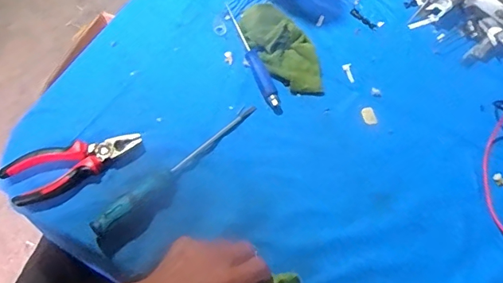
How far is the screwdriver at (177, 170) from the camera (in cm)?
56.4
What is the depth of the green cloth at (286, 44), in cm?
65.2
